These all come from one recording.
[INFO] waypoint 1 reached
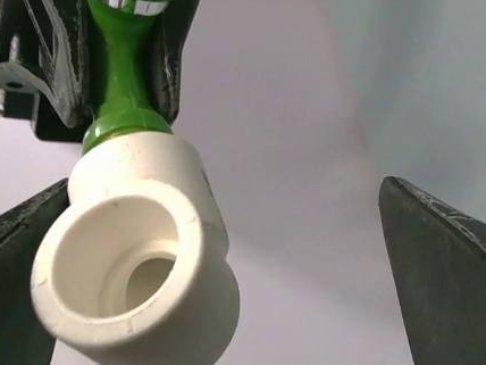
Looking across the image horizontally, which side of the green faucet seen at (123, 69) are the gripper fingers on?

Right

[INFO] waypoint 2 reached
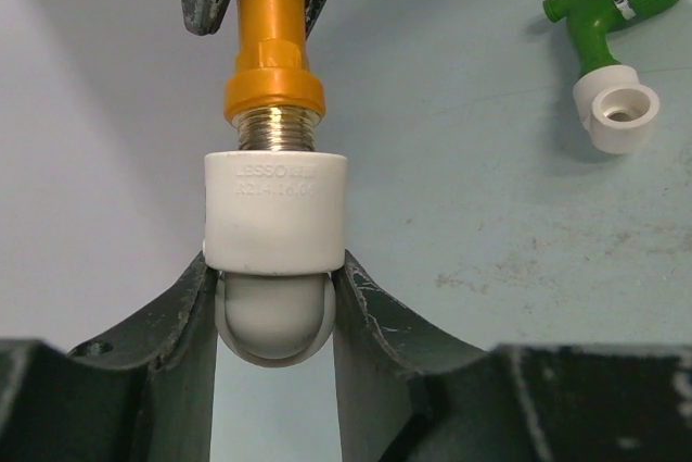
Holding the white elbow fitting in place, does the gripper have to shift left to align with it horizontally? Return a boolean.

False

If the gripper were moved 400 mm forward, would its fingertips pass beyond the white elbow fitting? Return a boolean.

True

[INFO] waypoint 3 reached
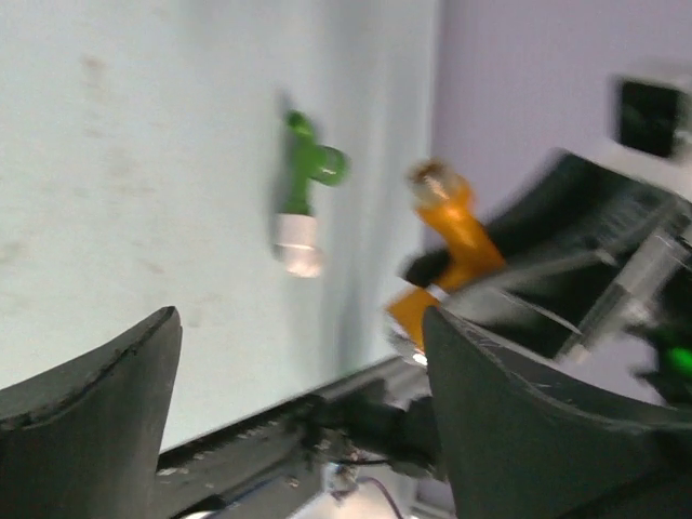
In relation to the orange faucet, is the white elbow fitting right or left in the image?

Left

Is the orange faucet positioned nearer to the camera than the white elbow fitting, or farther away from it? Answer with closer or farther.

Closer

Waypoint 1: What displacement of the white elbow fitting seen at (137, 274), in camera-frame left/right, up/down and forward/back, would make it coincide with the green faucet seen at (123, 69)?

15 mm to the left, then 49 mm up, then 50 mm forward

